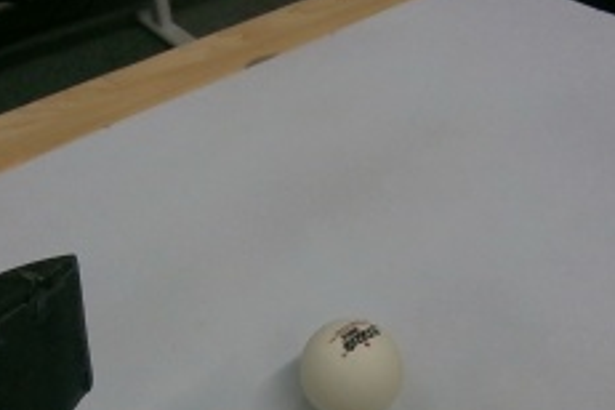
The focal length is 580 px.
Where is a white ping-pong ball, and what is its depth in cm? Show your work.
Pixel: (350, 355)
Opposite edges: (302, 371), (400, 371)
Size in pixels = 400 - 302 = 98 px
True size: about 3.7 cm
Depth = focal length * true size / size in pixels = 580 * 3.7 / 98 = 21.9 cm
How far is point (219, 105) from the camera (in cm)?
38.8
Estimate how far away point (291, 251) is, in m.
0.297
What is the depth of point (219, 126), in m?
0.372
